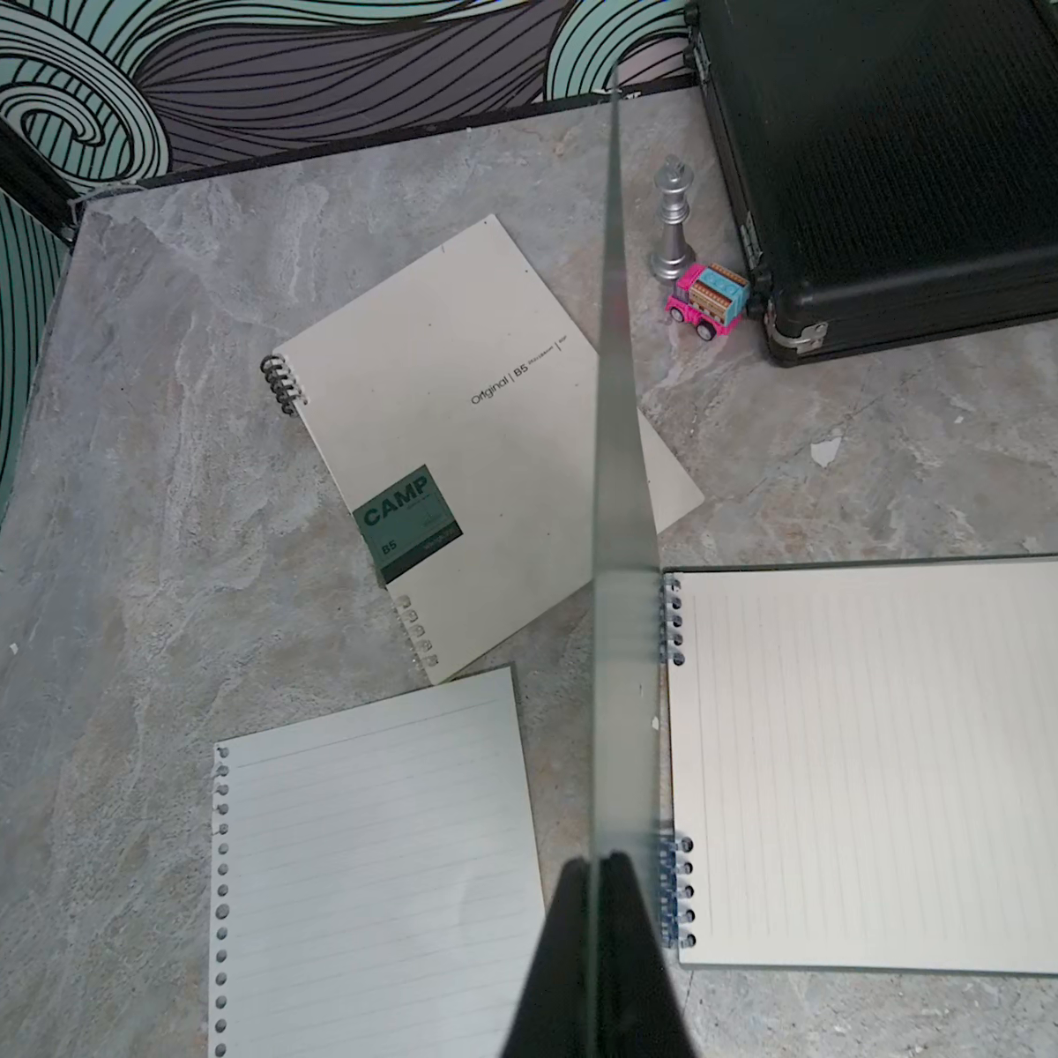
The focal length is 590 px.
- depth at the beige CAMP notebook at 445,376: 0.401 metres
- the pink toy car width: 0.046 metres
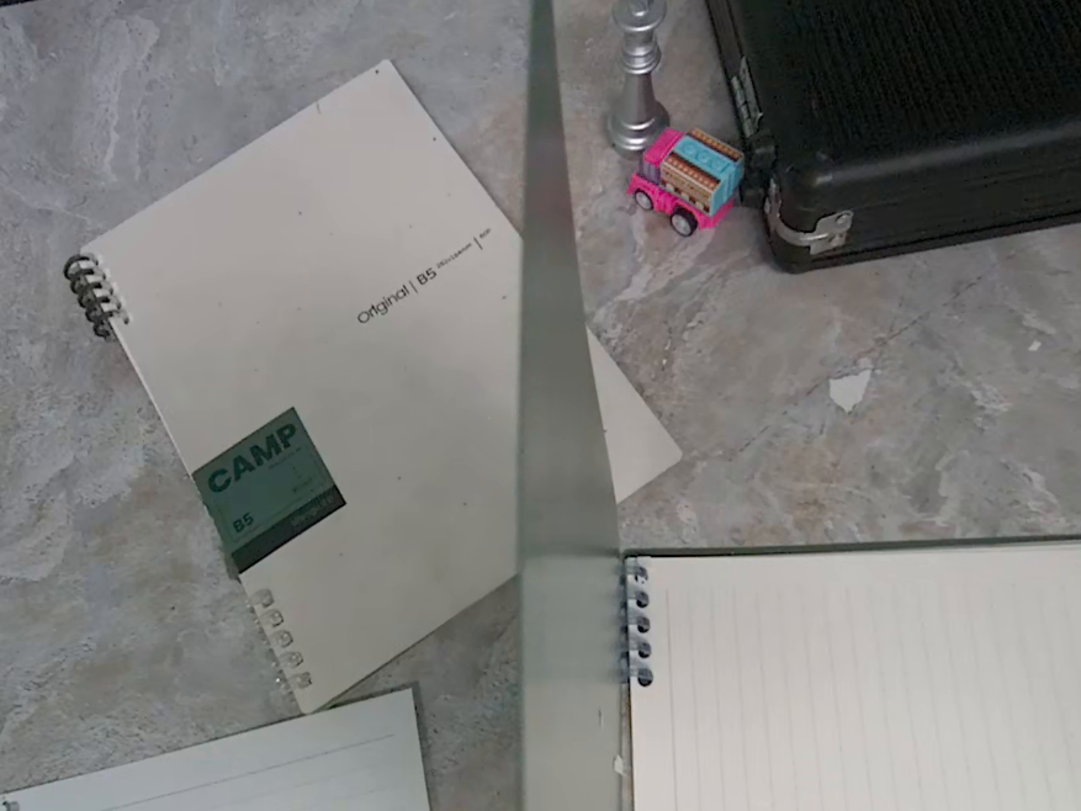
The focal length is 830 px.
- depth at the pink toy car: 0.364 metres
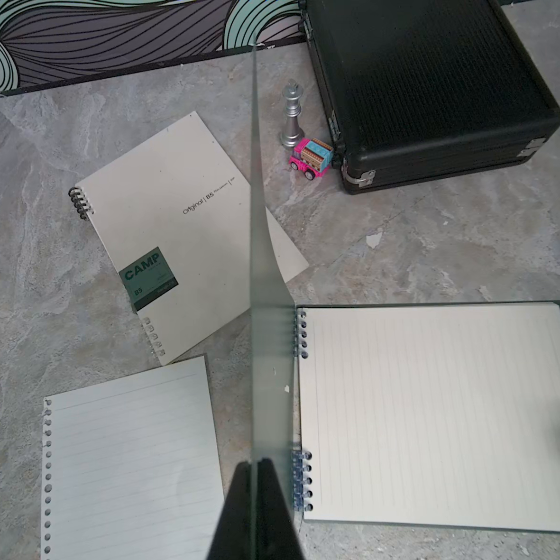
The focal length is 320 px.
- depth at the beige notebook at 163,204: 0.400 metres
